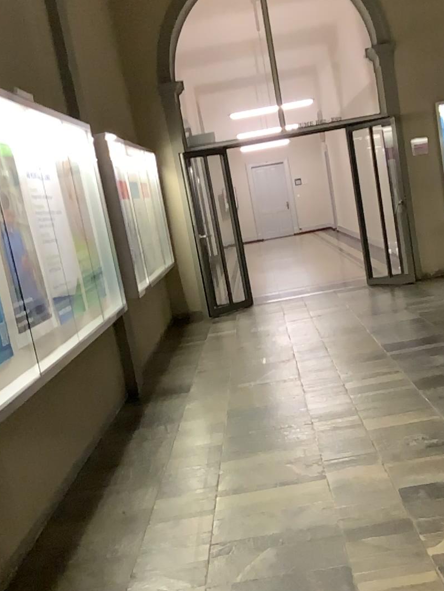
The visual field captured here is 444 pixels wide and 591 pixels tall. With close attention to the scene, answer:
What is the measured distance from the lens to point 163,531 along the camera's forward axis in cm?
406

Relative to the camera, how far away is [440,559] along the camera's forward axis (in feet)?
10.6

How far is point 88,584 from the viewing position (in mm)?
3598

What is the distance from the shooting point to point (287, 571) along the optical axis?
3.38 metres

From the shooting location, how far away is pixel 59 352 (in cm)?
478

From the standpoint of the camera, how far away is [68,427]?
498cm

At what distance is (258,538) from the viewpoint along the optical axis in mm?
3777
